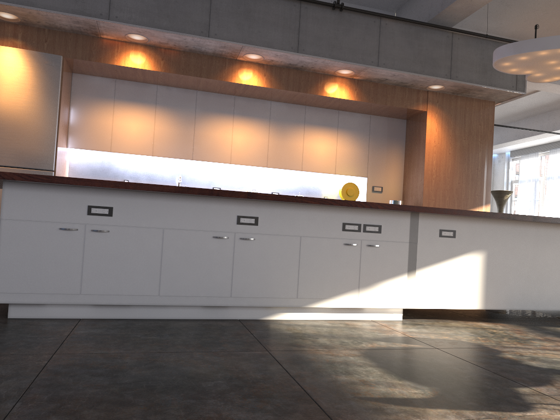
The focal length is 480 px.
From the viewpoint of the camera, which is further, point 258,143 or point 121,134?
point 258,143

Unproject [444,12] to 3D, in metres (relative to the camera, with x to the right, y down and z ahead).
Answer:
(1.75, -2.53, 5.89)

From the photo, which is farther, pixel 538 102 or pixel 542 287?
pixel 538 102

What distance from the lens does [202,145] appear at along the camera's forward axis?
20.3 ft

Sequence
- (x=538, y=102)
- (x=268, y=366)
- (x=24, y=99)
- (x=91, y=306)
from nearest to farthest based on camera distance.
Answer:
(x=268, y=366)
(x=91, y=306)
(x=24, y=99)
(x=538, y=102)

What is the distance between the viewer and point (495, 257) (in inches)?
170

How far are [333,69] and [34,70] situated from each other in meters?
3.31

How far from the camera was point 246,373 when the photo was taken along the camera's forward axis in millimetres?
2283

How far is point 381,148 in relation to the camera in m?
6.93

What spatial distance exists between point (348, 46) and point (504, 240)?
2.88 metres

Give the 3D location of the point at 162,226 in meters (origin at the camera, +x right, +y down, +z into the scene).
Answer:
(-0.99, 0.04, 3.48)

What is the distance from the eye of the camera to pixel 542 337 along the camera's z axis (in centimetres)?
367

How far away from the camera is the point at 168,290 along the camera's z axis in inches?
137

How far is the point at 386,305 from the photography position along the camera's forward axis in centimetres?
399

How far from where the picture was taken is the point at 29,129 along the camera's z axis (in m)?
5.07

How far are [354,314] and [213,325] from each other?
1.20 metres

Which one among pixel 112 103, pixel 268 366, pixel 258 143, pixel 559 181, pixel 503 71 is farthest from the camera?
pixel 559 181

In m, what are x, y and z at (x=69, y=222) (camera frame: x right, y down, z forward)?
(-1.58, 0.02, 3.30)

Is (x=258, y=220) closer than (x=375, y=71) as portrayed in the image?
Yes

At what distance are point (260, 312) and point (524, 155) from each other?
1491cm

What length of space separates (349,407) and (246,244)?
1.92 meters

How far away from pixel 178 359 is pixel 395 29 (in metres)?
4.87

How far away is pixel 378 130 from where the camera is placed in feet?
22.7
